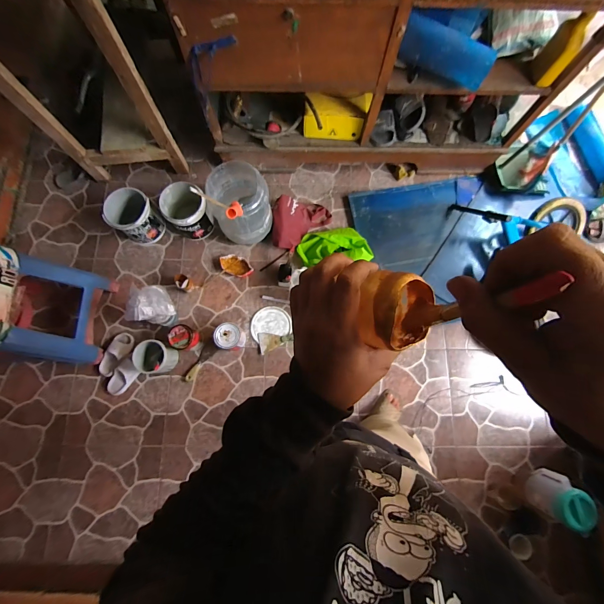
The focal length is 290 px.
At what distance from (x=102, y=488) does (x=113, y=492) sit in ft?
0.151

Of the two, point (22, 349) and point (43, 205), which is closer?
point (22, 349)

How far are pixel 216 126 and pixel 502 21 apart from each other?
1163 mm

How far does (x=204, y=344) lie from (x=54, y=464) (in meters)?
0.775

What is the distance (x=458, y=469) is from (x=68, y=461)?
1662mm

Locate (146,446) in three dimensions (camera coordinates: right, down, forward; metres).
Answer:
(-0.657, 0.609, 1.237)

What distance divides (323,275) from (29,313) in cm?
156.5

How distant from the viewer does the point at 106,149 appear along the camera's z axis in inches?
51.45

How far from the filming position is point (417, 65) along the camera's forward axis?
1043 mm

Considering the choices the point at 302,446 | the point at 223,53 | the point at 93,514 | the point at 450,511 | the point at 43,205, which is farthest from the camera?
the point at 43,205

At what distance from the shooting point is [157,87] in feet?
5.007

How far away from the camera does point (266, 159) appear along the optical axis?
4.718 feet

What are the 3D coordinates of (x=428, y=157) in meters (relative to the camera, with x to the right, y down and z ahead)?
(0.644, -0.735, 1.493)

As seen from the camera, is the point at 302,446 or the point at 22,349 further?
the point at 22,349

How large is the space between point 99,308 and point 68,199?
65.2 centimetres

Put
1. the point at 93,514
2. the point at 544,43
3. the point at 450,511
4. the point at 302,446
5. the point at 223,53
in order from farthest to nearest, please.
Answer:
the point at 93,514, the point at 544,43, the point at 223,53, the point at 450,511, the point at 302,446

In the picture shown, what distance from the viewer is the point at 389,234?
1.449 m

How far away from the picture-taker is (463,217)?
4.977 feet

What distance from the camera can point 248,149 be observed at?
4.466 feet

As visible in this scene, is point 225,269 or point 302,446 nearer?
point 302,446

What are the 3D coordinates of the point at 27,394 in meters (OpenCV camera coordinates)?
(-1.293, 0.435, 1.377)

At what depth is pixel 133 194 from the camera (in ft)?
4.333

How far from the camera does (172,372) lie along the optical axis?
1306 mm
